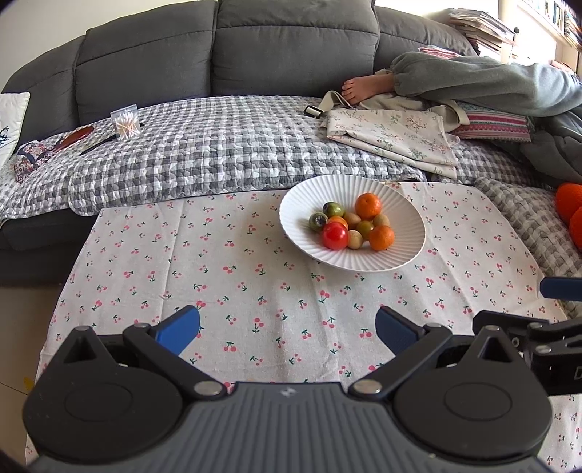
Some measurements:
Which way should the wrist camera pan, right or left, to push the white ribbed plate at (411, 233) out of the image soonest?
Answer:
Left.
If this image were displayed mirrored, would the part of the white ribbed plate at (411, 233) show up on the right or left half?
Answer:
Left.
